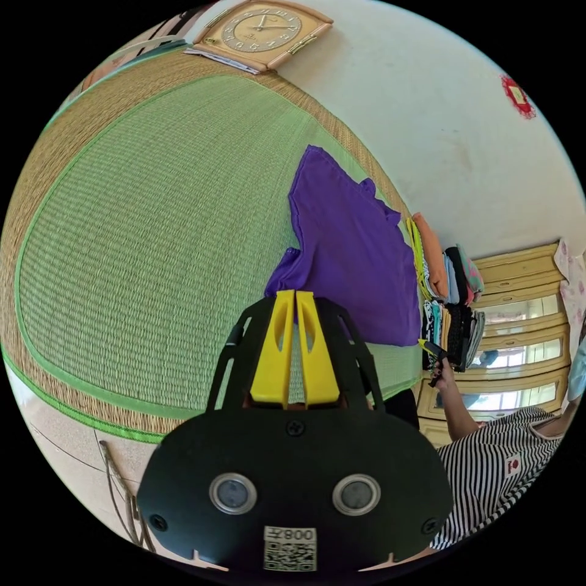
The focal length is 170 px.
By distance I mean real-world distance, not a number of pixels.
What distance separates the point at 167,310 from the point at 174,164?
18.4 cm

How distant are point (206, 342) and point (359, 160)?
73.4 cm

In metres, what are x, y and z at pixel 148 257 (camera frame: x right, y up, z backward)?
(-0.145, 0.040, -0.131)

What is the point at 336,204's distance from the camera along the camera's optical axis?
31.4 cm

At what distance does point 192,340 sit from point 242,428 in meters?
0.136

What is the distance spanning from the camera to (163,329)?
5.32 inches

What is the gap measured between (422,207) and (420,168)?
1.022ft

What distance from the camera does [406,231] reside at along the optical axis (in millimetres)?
721

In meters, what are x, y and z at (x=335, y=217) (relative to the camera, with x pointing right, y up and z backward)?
(0.080, 0.157, -0.307)

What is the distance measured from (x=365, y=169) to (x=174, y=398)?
0.798 meters

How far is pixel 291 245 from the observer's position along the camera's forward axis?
24.7cm

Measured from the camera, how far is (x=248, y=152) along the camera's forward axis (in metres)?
0.217

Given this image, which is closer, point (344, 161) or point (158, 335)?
point (158, 335)

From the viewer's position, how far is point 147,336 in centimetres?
12.4

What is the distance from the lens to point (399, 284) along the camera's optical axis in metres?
0.450

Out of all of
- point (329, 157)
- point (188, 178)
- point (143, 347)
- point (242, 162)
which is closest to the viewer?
point (143, 347)

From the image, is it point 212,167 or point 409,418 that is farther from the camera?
point 409,418

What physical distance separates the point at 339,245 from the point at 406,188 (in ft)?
2.904

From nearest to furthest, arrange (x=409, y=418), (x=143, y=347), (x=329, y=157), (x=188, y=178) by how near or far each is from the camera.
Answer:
(x=143, y=347), (x=188, y=178), (x=329, y=157), (x=409, y=418)

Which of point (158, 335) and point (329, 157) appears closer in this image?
point (158, 335)

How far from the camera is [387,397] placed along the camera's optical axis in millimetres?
379

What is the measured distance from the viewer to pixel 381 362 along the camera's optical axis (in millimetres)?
376

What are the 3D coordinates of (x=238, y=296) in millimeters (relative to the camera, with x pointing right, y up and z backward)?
(-63, 1, -190)
